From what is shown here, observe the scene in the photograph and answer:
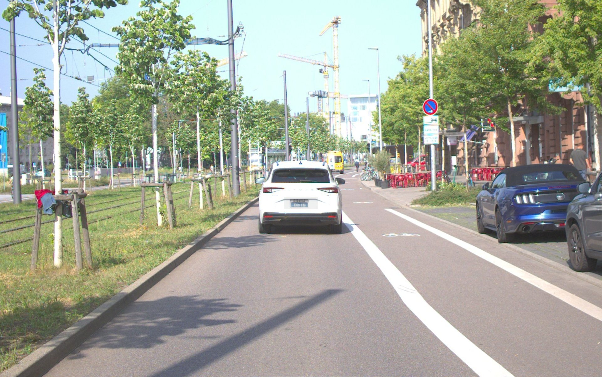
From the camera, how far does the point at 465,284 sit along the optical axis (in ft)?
43.7

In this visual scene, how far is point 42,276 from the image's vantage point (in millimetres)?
13455

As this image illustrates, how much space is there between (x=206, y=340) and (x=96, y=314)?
1.29 metres

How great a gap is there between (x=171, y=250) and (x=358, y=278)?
376 cm

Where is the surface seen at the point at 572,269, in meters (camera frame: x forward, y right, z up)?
(14.75, 3.76, -1.16)

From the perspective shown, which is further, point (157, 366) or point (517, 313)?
point (517, 313)

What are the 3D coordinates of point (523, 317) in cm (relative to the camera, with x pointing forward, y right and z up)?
(1061, 222, -130)

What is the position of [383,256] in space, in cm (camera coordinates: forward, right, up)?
(1675, 131, -111)

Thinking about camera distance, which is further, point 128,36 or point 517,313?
point 128,36

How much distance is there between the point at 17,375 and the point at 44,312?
317 cm

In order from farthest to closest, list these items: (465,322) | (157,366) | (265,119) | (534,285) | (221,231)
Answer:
(265,119), (221,231), (534,285), (465,322), (157,366)

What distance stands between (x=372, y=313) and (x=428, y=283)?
2768mm

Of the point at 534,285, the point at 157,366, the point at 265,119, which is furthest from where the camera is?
the point at 265,119

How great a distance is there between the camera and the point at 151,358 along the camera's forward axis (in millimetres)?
8423

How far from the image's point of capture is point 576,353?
867 centimetres

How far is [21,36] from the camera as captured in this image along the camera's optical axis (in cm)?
4911

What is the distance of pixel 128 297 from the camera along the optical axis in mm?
11160

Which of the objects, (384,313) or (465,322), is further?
(384,313)

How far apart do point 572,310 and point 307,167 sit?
11767 mm

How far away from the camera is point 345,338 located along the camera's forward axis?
944cm

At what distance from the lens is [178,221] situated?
23929mm

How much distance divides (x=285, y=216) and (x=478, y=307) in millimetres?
11397

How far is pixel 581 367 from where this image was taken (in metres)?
8.16
